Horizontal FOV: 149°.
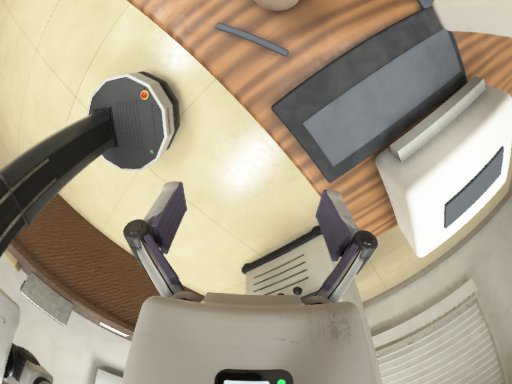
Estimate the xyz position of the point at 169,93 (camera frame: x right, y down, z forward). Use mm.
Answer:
(-462, -527, 894)

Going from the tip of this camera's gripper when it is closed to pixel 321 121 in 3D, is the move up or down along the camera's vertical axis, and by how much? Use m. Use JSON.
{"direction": "up", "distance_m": 0.139}

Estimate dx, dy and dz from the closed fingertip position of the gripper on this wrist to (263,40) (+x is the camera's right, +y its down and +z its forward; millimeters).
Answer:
(15, -265, 132)

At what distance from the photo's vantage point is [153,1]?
0.693 ft

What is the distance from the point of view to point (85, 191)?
1384mm

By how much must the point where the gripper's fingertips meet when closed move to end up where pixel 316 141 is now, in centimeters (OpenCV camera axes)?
(12.2, -10.5, 23.2)

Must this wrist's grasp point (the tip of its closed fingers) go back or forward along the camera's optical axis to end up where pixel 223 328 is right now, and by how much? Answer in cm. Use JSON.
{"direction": "back", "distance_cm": 9.2}

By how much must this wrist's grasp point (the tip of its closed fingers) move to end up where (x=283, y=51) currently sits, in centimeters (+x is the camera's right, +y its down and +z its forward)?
(5.0, -24.9, 14.3)

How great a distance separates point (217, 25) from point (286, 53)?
0.432ft

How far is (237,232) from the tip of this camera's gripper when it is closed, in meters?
1.533

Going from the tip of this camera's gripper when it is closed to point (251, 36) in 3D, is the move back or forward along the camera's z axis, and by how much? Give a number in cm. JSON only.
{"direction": "forward", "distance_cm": 12.8}

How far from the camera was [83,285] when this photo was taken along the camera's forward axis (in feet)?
3.965

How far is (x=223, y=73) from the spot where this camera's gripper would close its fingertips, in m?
0.289

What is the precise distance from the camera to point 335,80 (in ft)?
0.985

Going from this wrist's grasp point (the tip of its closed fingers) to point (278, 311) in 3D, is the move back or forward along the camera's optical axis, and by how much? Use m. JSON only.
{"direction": "back", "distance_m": 0.086}

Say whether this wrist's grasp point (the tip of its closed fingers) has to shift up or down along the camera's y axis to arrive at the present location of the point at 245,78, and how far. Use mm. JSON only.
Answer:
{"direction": "up", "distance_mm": 213}

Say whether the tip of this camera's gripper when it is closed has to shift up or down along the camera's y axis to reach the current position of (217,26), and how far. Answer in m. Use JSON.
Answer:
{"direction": "up", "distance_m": 0.290}

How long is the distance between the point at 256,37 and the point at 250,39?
1.1 cm

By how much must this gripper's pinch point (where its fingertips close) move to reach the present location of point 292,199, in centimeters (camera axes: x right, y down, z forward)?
(27.0, 5.0, 129.1)
